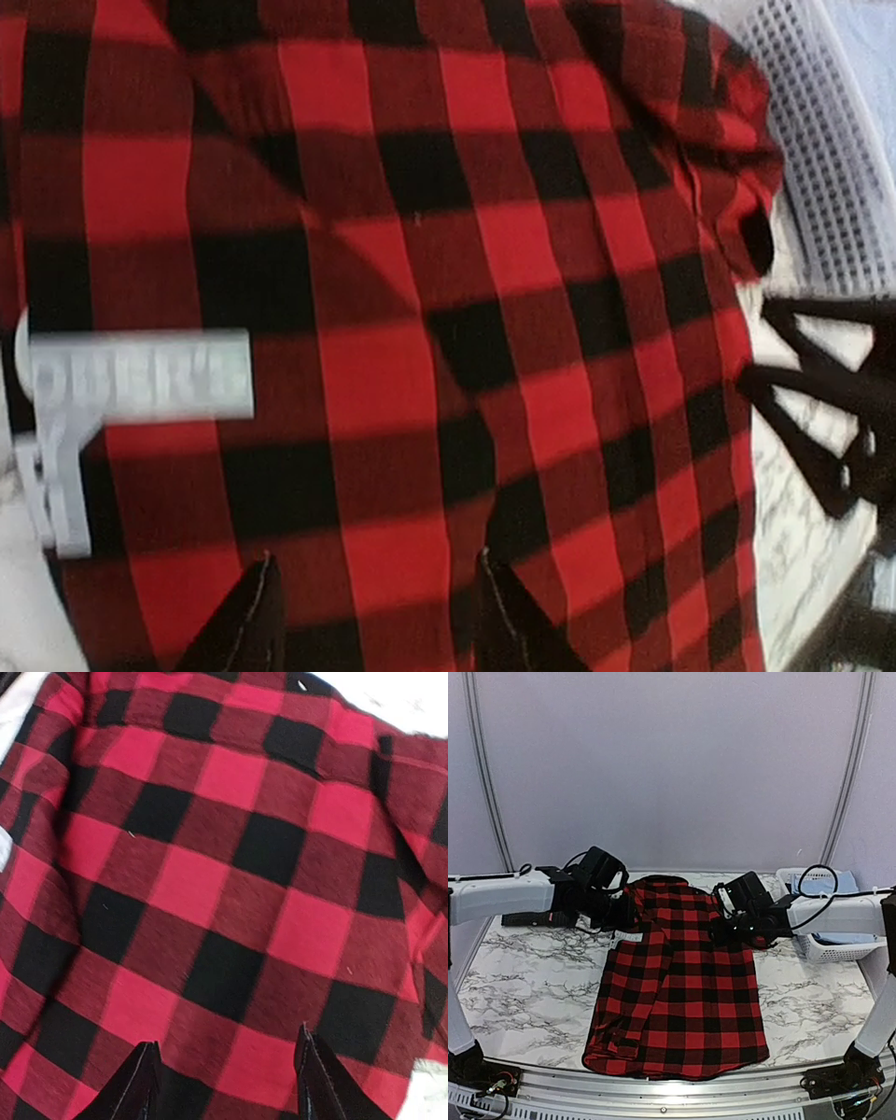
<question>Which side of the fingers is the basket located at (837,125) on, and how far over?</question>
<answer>right 34.4 centimetres</answer>
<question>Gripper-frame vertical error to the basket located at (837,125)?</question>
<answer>up 6.5 centimetres</answer>
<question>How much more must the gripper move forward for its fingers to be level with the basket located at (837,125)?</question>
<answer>~27.7 centimetres</answer>
